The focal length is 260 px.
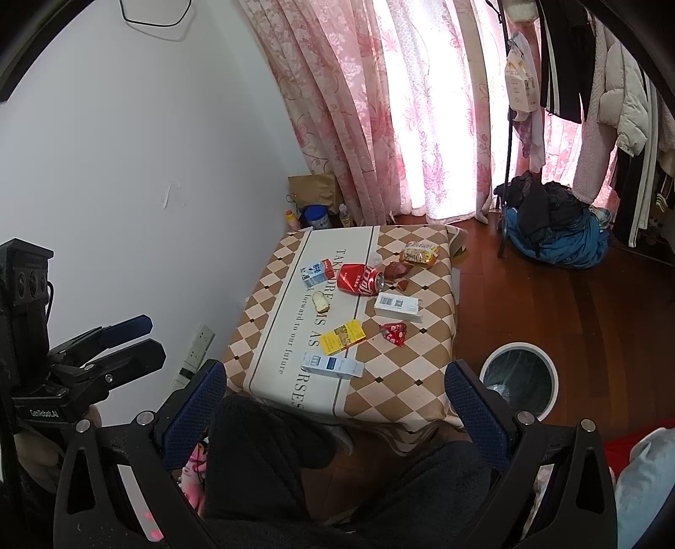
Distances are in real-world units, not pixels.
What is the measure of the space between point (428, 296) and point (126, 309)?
2.992 feet

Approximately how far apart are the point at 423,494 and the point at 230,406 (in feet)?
1.18

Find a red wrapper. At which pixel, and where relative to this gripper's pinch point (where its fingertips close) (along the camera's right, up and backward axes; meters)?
(393,332), offset (0.124, -0.062, -0.409)

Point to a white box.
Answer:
(398, 307)

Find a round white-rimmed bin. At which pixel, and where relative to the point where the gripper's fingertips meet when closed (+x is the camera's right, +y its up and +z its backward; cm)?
(518, 382), offset (60.1, -27.9, -52.8)

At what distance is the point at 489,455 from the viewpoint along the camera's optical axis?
6.4 cm

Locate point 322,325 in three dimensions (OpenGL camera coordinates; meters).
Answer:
(-0.029, -0.096, -0.632)

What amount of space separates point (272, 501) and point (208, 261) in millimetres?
914

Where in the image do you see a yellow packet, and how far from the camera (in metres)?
(343, 338), 0.582 metres

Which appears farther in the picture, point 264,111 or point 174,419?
point 264,111

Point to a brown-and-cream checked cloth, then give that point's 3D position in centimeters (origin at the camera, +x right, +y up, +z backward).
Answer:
(426, 372), at (18.5, -17.3, -48.4)

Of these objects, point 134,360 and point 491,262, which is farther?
point 491,262

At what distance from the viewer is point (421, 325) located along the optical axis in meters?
0.55

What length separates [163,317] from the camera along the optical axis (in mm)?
799

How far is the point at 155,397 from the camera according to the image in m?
0.73

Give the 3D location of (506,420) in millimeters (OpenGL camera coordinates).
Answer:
(57, -44, -63)

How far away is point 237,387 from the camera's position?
1.958 ft

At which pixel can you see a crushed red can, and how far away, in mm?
(361, 279), 628 mm

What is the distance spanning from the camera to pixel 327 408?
50.1 centimetres

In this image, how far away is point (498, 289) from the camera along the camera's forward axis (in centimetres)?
99.2

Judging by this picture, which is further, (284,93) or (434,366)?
(284,93)

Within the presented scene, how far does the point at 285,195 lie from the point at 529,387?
148.7cm

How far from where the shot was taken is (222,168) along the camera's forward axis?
99.1cm
